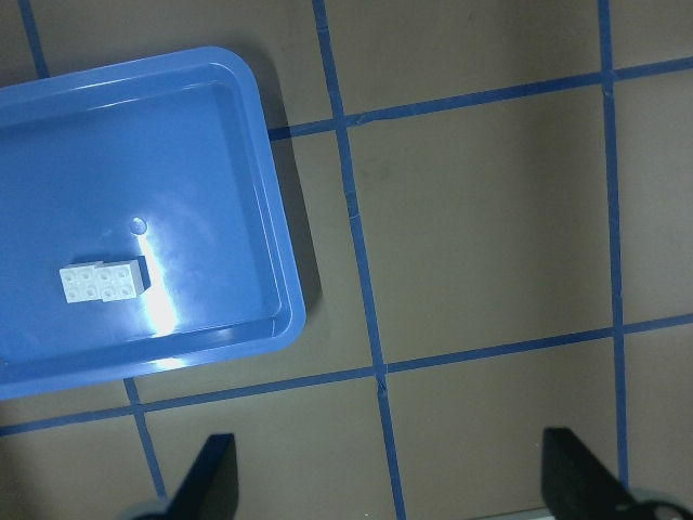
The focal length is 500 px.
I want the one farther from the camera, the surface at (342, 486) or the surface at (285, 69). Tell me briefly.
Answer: Looks like the surface at (342, 486).
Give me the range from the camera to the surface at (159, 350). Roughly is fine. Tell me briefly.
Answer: Around 47cm.
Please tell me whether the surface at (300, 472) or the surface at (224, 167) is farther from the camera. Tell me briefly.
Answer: The surface at (300, 472).
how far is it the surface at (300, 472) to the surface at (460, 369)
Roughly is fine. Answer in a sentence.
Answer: I'd say 20cm.
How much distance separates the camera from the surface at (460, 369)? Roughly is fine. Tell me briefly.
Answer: Depth: 50cm.
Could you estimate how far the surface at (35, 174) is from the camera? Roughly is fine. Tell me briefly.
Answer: Roughly 45cm.
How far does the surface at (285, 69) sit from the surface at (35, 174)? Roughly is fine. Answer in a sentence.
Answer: I get 24cm.
